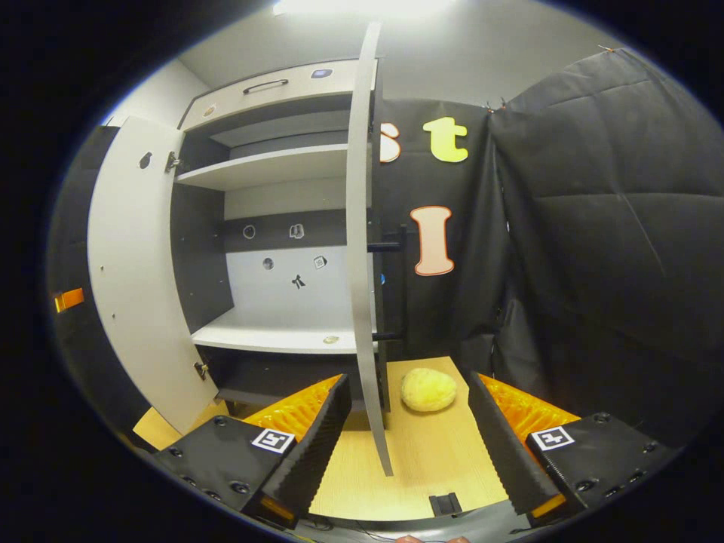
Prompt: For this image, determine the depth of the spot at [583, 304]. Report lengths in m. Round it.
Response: The range from the camera to the spot at [583, 304] is 0.45 m.

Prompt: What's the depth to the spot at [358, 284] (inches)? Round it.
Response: From where the picture was taken, the spot at [358, 284] is about 7 in away.

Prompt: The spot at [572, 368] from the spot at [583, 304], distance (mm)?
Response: The distance separating the spot at [572, 368] and the spot at [583, 304] is roughly 242 mm.

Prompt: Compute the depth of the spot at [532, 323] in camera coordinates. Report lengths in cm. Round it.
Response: The spot at [532, 323] is at a depth of 72 cm.

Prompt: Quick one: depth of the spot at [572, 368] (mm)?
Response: The spot at [572, 368] has a depth from the camera of 468 mm.

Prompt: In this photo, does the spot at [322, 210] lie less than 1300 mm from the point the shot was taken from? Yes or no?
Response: yes

